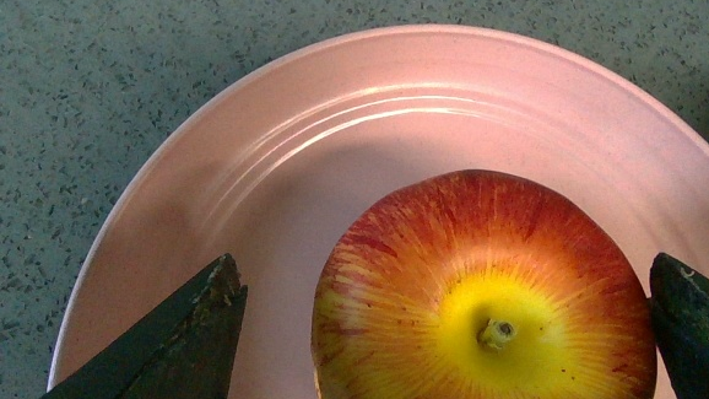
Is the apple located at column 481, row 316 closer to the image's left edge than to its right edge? No
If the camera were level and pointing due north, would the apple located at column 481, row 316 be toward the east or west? East
